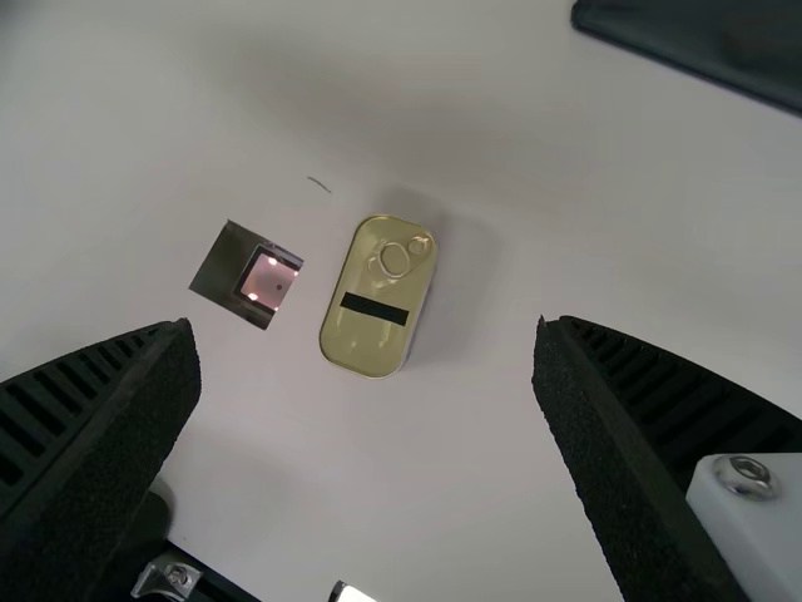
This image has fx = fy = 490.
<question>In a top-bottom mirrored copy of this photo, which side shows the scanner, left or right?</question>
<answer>left</answer>
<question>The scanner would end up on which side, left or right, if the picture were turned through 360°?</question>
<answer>left</answer>
